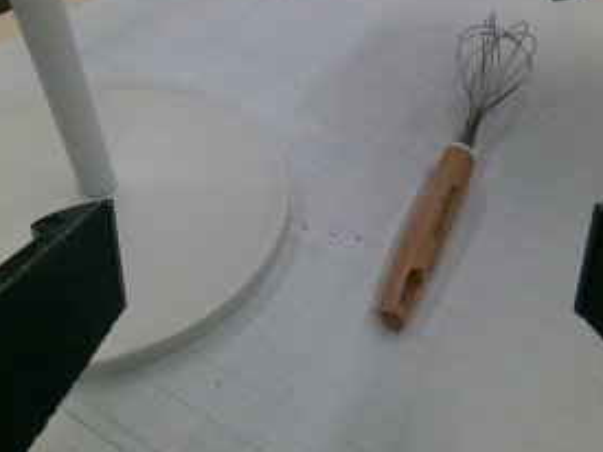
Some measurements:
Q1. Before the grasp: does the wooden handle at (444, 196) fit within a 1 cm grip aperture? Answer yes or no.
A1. No

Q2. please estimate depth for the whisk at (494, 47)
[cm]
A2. About 42.6 cm

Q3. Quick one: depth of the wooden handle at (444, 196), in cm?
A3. About 25.9 cm

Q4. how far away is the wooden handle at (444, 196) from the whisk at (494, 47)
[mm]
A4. About 234 mm

